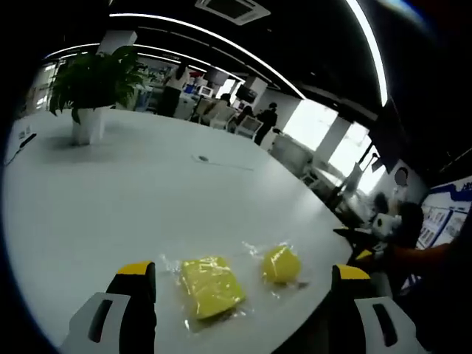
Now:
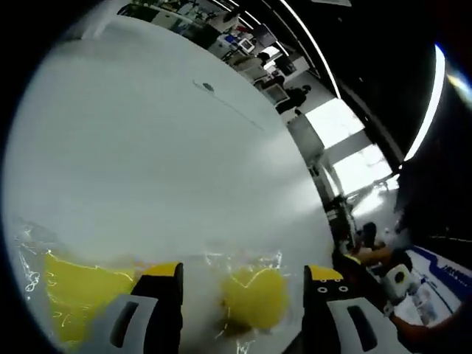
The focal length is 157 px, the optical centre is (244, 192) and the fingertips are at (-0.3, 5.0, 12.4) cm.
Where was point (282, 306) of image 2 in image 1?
[302, 266]
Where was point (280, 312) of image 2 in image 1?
[300, 270]
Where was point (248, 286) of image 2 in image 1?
[275, 259]
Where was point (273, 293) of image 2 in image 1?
[292, 260]
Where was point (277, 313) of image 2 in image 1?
[298, 271]
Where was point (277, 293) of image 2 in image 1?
[296, 259]
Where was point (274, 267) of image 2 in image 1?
[290, 246]
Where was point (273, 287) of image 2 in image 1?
[292, 256]
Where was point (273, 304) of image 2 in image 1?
[294, 266]
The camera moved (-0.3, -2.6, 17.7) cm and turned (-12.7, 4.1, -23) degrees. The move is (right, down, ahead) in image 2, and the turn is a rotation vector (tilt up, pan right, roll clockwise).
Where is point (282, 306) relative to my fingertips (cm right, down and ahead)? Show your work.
In image 1: (302, 266)
Lens distortion: too large to triangulate
Depth ≈ 14.3 cm
Right of the camera ≈ 4.5 cm
Down from the camera ≈ 13.3 cm
From the fingertips = (right, down, depth) − fingertips = (4.5, 13.3, 14.3) − (-0.3, 5.0, 12.4) = (4.8, 8.3, 1.9) cm
Would closing now pinch that exact spot? no
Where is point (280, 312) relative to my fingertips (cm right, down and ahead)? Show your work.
In image 1: (300, 270)
Lens distortion: too large to triangulate
Depth ≈ 13.7 cm
Right of the camera ≈ 4.2 cm
Down from the camera ≈ 13.7 cm
From the fingertips = (right, down, depth) − fingertips = (4.2, 13.7, 13.7) − (-0.3, 5.0, 12.4) = (4.5, 8.7, 1.3) cm
Would closing now pinch that exact spot? no
